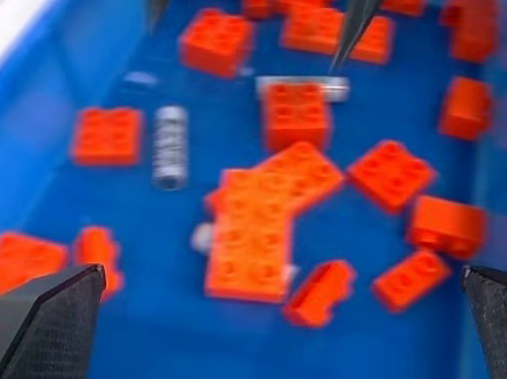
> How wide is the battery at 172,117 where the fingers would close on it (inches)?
Just about 0.6 inches.
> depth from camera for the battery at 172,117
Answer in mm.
It's 266 millimeters away.
